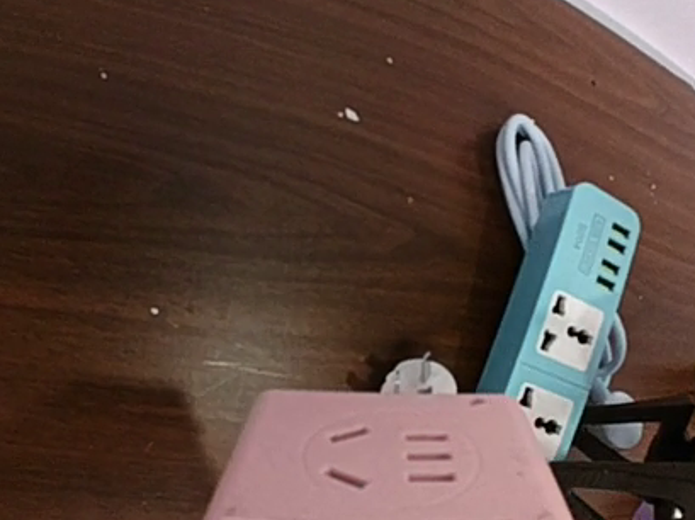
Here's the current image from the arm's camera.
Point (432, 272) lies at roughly 0.301 metres from the camera.
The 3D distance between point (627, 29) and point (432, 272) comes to 0.346 metres.
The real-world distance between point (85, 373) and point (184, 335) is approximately 0.045 metres.
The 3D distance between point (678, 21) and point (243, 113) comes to 0.429 metres.
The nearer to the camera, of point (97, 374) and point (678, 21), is point (97, 374).
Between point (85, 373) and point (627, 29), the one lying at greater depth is point (627, 29).
